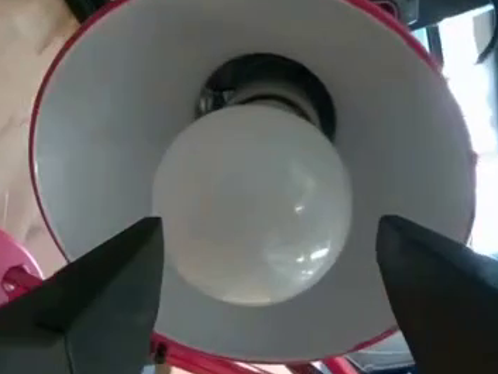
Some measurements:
Prompt: What's the hand-relative offset to the lightbulb? Answer in metres.
Response: 0.004 m to the left, 0.001 m up, 0.025 m forward

